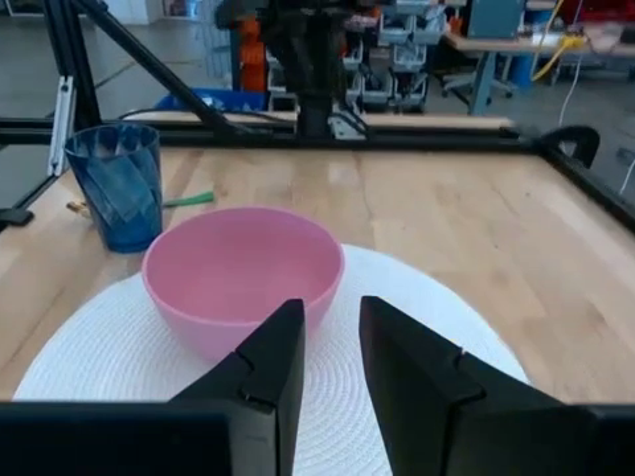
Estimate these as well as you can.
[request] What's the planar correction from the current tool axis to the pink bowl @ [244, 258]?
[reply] 5.2 cm to the left; 9.8 cm down
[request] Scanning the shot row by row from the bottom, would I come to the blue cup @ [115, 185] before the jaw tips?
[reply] no
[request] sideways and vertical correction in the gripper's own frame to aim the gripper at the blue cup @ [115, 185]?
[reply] 17.6 cm to the left; 3.8 cm down
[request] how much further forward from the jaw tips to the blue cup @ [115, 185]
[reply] roughly 30.4 cm
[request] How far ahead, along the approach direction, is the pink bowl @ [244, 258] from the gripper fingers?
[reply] roughly 26.7 cm
